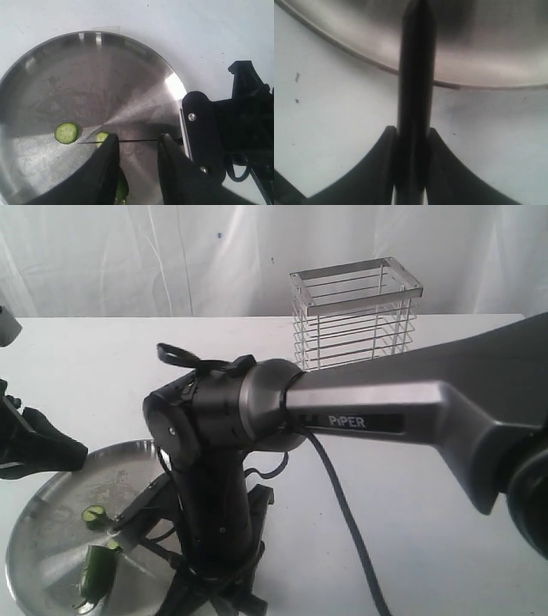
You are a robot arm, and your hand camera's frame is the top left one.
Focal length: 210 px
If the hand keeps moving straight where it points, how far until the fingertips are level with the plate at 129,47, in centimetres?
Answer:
22.0
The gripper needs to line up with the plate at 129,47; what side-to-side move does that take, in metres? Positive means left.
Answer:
0.012
